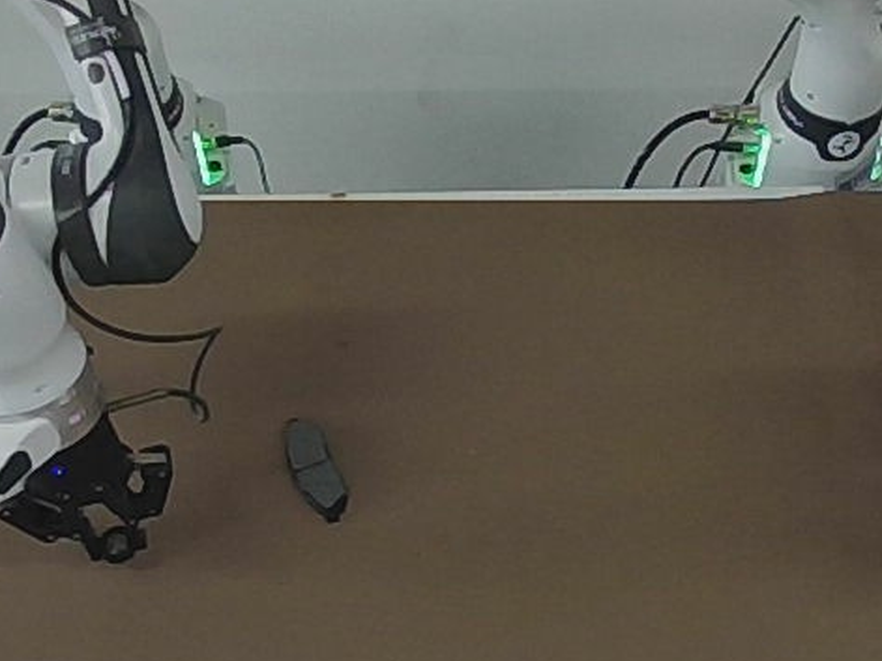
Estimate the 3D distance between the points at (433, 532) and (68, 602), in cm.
30.9
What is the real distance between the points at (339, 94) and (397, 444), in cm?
104.1
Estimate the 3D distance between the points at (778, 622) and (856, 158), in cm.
64.7
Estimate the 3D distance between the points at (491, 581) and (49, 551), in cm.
37.7
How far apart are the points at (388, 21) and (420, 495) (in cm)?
103.9
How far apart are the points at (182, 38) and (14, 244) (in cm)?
121.0
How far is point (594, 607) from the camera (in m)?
0.964
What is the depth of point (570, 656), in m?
0.937
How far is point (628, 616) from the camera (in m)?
0.957
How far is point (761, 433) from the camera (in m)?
1.072
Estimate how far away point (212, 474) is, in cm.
103.0
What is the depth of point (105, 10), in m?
0.757
